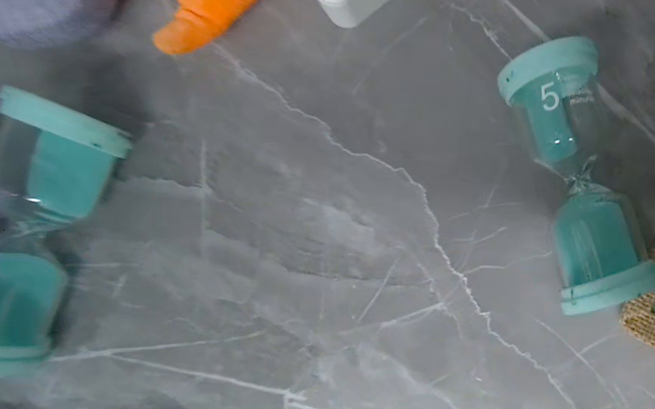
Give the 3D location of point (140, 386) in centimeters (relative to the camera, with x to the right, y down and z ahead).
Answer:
(-7.9, 7.7, 25.9)

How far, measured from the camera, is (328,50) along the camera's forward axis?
0.848ft

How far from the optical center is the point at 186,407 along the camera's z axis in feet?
0.826

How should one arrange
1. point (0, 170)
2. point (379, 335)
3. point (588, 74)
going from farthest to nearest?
point (0, 170) > point (379, 335) > point (588, 74)

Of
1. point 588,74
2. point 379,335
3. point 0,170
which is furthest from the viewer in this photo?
point 0,170

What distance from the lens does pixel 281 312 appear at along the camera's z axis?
247 mm

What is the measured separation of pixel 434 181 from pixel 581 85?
7.7cm

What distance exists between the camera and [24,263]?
0.255 meters

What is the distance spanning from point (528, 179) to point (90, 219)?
201 mm

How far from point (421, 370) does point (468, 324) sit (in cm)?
2.9

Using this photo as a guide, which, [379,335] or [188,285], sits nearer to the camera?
[379,335]

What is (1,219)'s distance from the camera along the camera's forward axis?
0.853ft

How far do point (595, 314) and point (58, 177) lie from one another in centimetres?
23.3

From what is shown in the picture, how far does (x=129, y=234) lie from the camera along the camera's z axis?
0.270 m

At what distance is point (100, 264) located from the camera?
0.271 meters

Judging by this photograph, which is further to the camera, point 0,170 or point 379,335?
point 0,170

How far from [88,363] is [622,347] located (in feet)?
0.794

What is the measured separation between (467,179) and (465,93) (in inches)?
1.52

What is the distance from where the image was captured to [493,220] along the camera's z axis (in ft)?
0.744

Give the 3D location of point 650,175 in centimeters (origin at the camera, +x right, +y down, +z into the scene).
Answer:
(14.9, -1.5, 21.0)

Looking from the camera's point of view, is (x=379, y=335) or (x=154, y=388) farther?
(x=154, y=388)

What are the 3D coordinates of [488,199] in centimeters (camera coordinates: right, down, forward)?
(7.5, -0.3, 22.9)

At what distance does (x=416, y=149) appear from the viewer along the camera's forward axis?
0.241 metres
